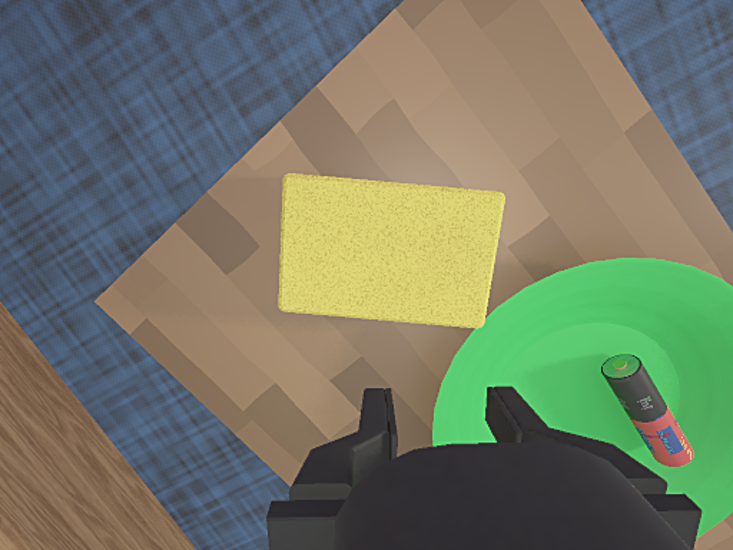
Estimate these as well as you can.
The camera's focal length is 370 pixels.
Q: Estimate how much forward motion is left before the fingertips draw even with the plate at <591, 330>.
A: 7.8 cm
Q: Which way to the plate at <591, 330> from the tool tip, left or right?
A: right
Q: How far is the fingertip position from the sponge at <387, 249>?
A: 7.5 cm
Q: Give the horizontal offset in the image from the fingertips to the battery at <647, 410>.
A: right 13.1 cm
Q: State whether the point at <715, 479> appears left or right of the gripper.
A: right
Q: how far is the point at <234, 136> away from the gripper tips
A: 17.3 cm
Q: Along the approach vector, what's the offset from the TCP to the battery at <647, 410>?
A: 5.6 cm
Q: Required end-effector translation to the point at <719, 121>?
A: right 16.2 cm; up 11.7 cm; forward 8.2 cm
